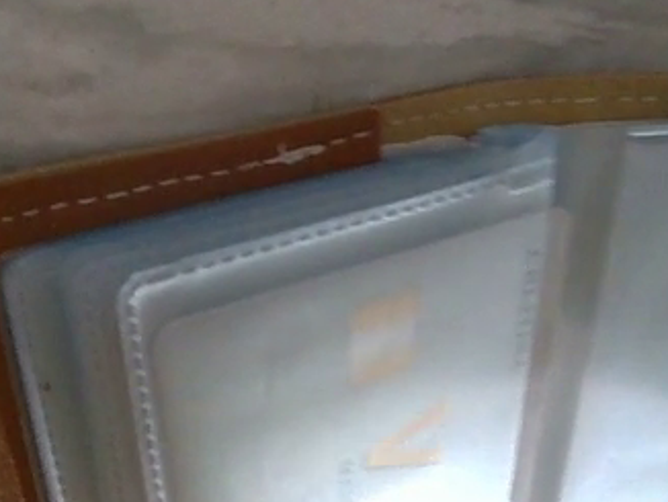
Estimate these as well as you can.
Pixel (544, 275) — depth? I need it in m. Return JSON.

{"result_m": 0.104}

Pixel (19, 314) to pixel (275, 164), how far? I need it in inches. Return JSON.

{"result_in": 1.2}

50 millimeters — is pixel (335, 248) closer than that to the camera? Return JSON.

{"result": false}

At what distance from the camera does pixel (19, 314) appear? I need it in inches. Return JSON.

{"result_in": 3.0}

